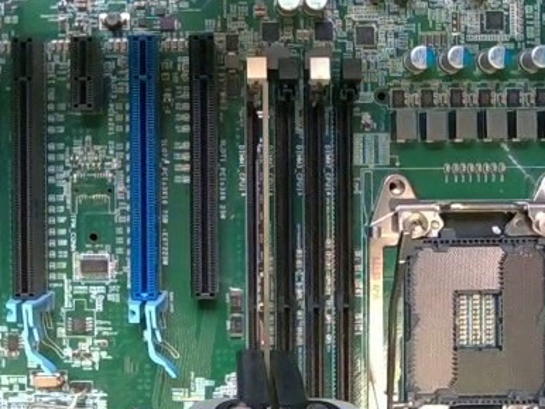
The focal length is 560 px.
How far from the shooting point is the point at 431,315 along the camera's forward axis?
0.204 m

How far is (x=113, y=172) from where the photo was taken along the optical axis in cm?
19.3

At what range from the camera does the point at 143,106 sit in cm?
18.5

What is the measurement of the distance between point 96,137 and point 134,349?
3.01 inches

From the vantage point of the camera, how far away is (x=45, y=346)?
19.6 centimetres

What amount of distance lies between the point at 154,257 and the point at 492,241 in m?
0.118

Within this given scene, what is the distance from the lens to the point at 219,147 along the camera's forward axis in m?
0.195

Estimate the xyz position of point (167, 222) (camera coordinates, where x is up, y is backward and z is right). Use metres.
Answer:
(-0.006, -0.196, -0.037)

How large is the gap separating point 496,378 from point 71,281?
15.4cm

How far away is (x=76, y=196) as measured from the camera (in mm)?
193

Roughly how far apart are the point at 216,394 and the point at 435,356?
0.257ft

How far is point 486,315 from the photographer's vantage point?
0.206m

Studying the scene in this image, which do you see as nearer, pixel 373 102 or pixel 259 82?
pixel 259 82

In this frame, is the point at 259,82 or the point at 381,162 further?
the point at 381,162

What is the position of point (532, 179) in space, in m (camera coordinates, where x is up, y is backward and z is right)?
(0.009, -0.204, 0.092)

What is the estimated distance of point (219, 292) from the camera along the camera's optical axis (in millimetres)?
199

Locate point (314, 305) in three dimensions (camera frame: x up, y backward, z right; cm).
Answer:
(-3.5, -20.0, 1.4)

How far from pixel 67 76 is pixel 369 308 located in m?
0.135

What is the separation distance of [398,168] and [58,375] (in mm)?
139

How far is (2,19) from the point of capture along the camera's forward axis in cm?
18.6
